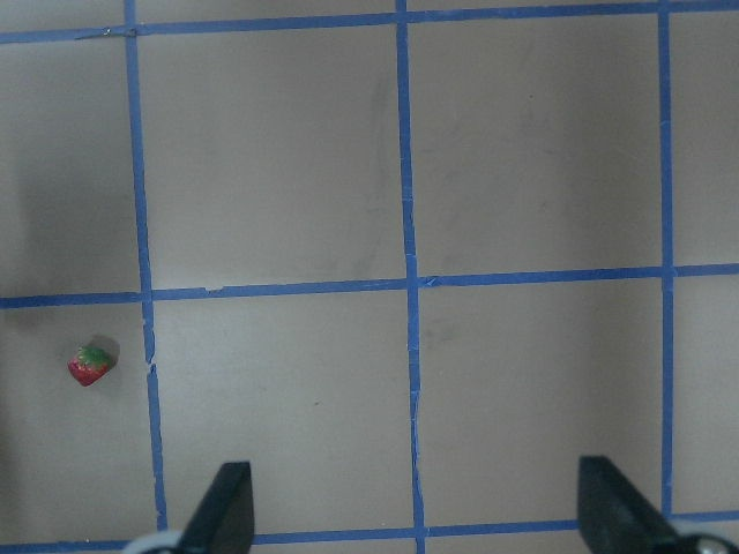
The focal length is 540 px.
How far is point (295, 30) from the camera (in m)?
0.475
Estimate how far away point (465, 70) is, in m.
0.479
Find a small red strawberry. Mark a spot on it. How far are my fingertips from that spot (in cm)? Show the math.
Where the fingertips would meet: pixel (411, 471), depth ≈ 16.0 cm
Small red strawberry: pixel (90, 364), depth ≈ 46.7 cm
Forward = object depth - fingertip depth = 46.7 - 16.0 = 30.7 cm
Right of the fingertips ≈ -25.7 cm
Down from the fingertips ≈ 1.7 cm
Total distance = sqrt(forward^2 + right^2 + down^2) = sqrt(30.7^2 + (-25.7)^2 + 1.7^2) = 40.1 cm
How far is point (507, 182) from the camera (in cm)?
48.6
